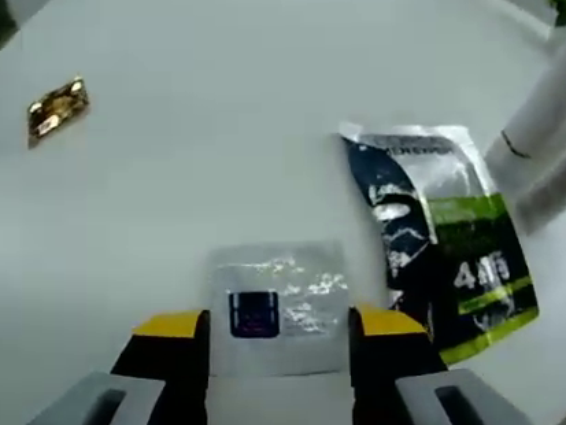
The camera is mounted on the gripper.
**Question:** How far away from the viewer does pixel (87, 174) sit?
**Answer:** Depth: 15 cm.

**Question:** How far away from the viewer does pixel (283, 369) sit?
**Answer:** Depth: 12 cm.

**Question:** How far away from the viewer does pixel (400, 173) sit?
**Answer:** Depth: 17 cm.

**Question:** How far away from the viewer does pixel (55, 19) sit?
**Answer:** Depth: 27 cm.

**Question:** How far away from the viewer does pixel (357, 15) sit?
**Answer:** Depth: 29 cm.

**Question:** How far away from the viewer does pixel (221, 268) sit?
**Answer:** Depth: 14 cm.

